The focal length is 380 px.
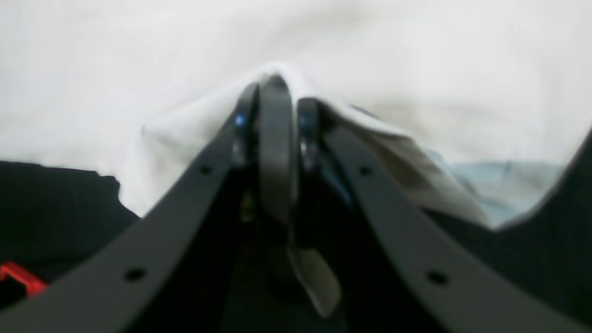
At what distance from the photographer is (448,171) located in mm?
155

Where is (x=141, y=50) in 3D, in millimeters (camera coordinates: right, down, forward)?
(-89, -67, 211)

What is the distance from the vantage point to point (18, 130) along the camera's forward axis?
27.0cm

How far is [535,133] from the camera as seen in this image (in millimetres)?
147

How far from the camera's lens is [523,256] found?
0.520 ft

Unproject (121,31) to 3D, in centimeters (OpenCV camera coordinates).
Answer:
(-10.2, -7.9, 21.4)

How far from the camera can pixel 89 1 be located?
0.717ft

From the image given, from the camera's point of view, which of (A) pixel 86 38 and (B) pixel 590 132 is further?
(A) pixel 86 38

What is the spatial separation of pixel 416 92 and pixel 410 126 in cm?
1.4

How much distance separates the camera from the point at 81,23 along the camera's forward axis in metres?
0.225

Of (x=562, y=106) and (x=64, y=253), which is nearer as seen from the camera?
(x=562, y=106)

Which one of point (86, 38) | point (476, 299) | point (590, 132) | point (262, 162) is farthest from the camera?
point (86, 38)

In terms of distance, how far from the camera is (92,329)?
48 millimetres

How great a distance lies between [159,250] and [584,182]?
0.154m

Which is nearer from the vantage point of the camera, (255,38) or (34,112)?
(255,38)

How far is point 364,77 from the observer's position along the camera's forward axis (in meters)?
0.167

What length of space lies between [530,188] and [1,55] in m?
0.336

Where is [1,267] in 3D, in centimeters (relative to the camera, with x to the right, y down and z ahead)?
(-25.2, 8.6, 32.0)

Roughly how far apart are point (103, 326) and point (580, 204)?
16.5 cm

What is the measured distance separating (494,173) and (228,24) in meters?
0.140

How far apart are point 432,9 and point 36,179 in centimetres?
28.6

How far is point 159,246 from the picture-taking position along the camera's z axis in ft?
0.210

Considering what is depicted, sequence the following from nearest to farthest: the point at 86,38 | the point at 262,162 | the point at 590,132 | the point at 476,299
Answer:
the point at 476,299, the point at 262,162, the point at 590,132, the point at 86,38
